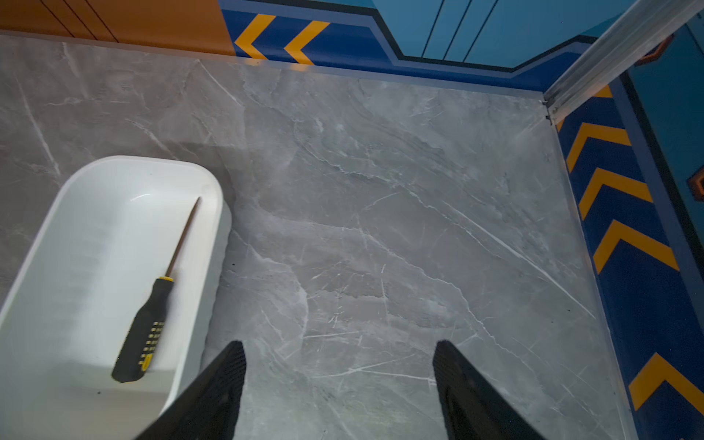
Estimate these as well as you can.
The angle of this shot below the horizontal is 71°.
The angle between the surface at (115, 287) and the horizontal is 2°.
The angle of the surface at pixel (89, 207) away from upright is 5°.
